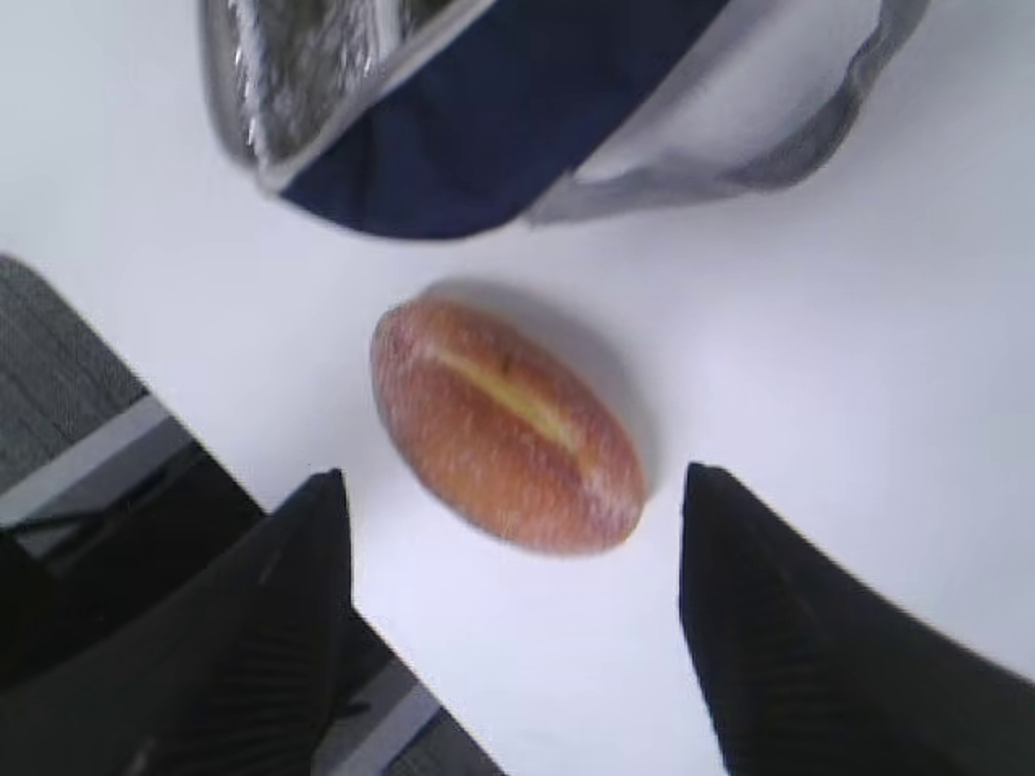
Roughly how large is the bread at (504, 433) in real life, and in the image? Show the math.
Physical span: about 11.5 cm
Opposite edges: (375, 334), (632, 531)
Span in pixels = sqrt((632 - 375)^2 + (531 - 334)^2) = 324 px
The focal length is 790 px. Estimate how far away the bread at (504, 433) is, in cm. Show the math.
Distance from the camera = focal length * physical span / span in pixels = 790 * 11.5 / 324 = 28.0 cm
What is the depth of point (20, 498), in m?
0.576
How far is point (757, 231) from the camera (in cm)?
29.1
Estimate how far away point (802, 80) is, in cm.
27.0
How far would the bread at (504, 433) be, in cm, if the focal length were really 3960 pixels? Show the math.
Distance from the camera = focal length * physical span / span in pixels = 3960 * 11.5 / 324 = 140.6 cm
